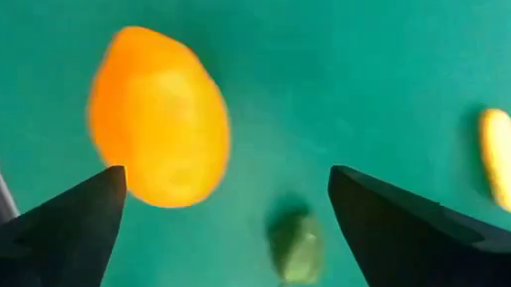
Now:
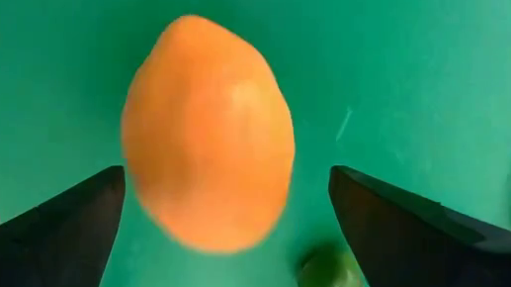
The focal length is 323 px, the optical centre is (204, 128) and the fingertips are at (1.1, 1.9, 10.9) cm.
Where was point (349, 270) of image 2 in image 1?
[308, 231]
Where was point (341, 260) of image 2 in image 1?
[303, 224]
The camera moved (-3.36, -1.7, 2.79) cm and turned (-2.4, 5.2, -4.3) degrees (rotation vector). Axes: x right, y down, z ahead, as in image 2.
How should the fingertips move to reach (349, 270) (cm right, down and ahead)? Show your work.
Match in image 1: (308, 231)
Lens distortion: small
Without the rotation = (308, 231) rotated by (2.4, -5.2, 4.3) degrees = (268, 220)
Shift in x = 268 - 349 = -81 px
Pixels from centre = 268 - 204 = 64 px
Depth = (focal length × move right - pixels from centre × move ahead) / shift = (323 × (-3.36) - 64 × 2.79) / (-81) = (-1085.28 - 178.56) / (-81) = -1263.84 / (-81) = 15.6 cm
Right of the camera = (x - centre x) × depth / focal length = (349 - 204) × 15.6 / 323 = 7.0 cm
Down from the camera = (y - centre y) × depth / focal length = (270 - 128) × 15.6 / 323 = 6.9 cm
Offset = (right, down, depth) - fingertips = (7.0, 6.9, 15.6) - (1.1, 1.9, 10.9) = (5.9, 5.0, 4.7) cm
If I closed now, would that point be between the fingertips? no
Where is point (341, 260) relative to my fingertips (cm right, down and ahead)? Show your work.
Match in image 1: (303, 224)
Lens distortion: small
Without the rotation = (303, 224) rotated by (2.4, -5.2, 4.3) degrees = (264, 213)
Shift in x = 264 - 341 = -77 px
Pixels from centre = 264 - 204 = 60 px
Depth = (focal length × move right - pixels from centre × move ahead) / shift = (323 × (-3.36) - 60 × 2.79) / (-77) = (-1085.28 - 167.4) / (-77) = -1252.68 / (-77) = 16.3 cm
Right of the camera = (x - centre x) × depth / focal length = (341 - 204) × 16.3 / 323 = 6.9 cm
Down from the camera = (y - centre y) × depth / focal length = (260 - 128) × 16.3 / 323 = 6.7 cm
Offset = (right, down, depth) - fingertips = (6.9, 6.7, 16.3) - (1.1, 1.9, 10.9) = (5.8, 4.8, 5.4) cm
If I closed now, would that point be between the fingertips? no
